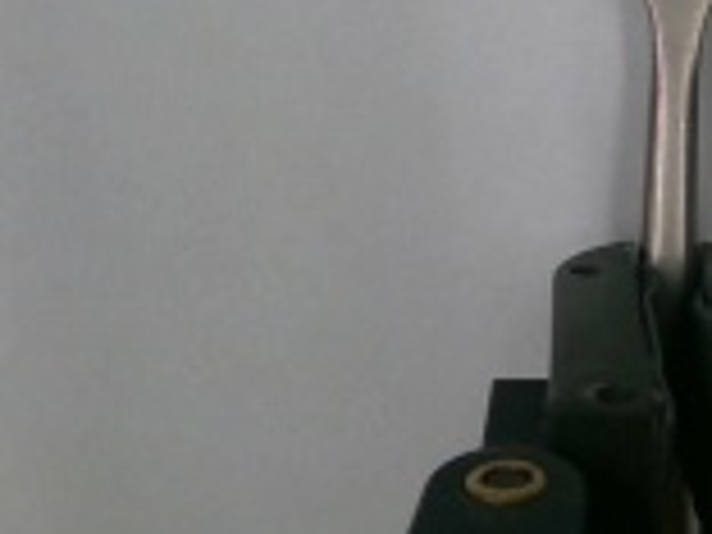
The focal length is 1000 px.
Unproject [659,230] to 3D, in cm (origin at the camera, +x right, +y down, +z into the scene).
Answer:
(2.8, -0.3, 8.7)

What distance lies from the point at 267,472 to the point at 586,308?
0.050 meters

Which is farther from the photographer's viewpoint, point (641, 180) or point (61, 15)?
point (61, 15)

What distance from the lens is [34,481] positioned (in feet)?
0.401

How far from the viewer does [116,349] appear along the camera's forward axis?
0.386 feet

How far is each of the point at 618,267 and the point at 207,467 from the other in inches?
2.20

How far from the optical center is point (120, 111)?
4.49 inches

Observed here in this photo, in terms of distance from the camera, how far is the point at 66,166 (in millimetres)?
116

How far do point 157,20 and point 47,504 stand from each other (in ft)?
0.183

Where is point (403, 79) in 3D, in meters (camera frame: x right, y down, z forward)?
(0.005, -0.020, 0.106)

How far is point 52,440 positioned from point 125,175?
0.103ft

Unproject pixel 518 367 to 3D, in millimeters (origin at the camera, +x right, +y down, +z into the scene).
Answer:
(18, 11, 106)

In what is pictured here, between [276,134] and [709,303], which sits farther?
[276,134]

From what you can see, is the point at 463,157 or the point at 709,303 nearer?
the point at 709,303

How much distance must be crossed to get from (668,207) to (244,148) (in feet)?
0.154

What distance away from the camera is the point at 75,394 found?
120mm

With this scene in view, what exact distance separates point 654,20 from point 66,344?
73 millimetres

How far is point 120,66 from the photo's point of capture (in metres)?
0.113

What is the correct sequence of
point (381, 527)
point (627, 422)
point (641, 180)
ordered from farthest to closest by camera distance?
point (381, 527), point (641, 180), point (627, 422)

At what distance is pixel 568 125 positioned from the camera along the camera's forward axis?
0.102 m

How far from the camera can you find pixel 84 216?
0.117m

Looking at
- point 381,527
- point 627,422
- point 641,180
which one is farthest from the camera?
point 381,527

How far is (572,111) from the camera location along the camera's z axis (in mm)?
102
